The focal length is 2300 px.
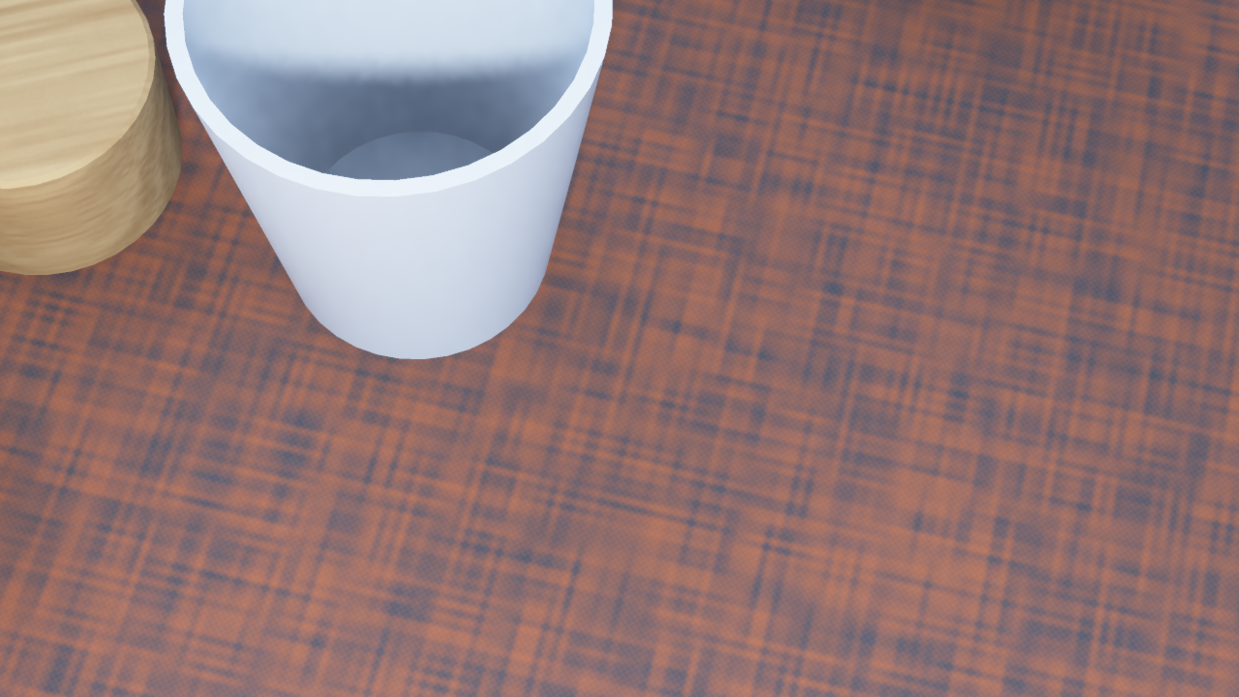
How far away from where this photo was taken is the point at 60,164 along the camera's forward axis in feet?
1.377

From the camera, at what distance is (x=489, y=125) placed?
1.484ft

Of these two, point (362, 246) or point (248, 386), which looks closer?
point (362, 246)

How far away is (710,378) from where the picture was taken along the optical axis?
44.2 centimetres

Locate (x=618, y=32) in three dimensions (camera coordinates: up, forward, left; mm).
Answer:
(66, 477, 0)

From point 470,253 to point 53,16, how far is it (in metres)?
0.101

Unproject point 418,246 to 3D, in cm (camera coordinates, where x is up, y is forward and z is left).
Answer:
(1.7, 38.6, 3.4)

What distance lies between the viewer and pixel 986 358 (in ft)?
1.459

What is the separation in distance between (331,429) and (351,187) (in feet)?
0.271

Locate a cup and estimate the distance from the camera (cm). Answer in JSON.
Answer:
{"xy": [399, 124], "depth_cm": 45.8}

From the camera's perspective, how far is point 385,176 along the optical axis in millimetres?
456

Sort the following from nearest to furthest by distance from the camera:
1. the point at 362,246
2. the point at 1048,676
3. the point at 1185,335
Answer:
the point at 362,246
the point at 1048,676
the point at 1185,335

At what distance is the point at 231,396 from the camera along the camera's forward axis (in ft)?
1.438

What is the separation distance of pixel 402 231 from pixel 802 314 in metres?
0.101

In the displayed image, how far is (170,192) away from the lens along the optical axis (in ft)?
1.494

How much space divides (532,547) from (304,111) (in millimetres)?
94

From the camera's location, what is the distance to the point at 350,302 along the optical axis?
417 millimetres
